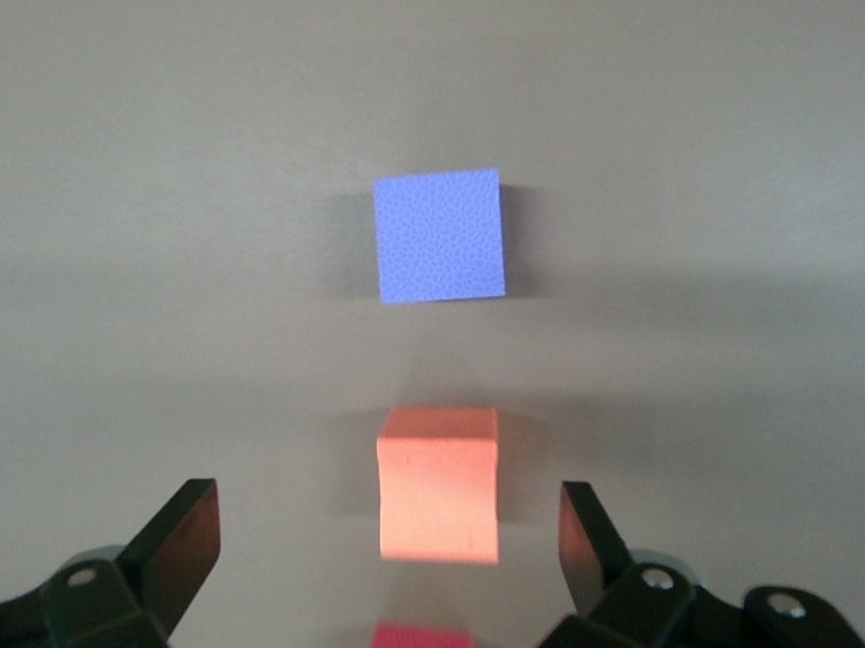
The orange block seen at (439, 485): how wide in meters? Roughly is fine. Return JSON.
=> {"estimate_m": 0.06}
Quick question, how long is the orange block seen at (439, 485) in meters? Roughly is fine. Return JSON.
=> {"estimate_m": 0.08}
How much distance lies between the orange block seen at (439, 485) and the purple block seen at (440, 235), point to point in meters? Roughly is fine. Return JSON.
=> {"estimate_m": 0.12}
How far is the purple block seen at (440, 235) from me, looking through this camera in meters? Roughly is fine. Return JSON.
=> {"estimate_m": 0.28}
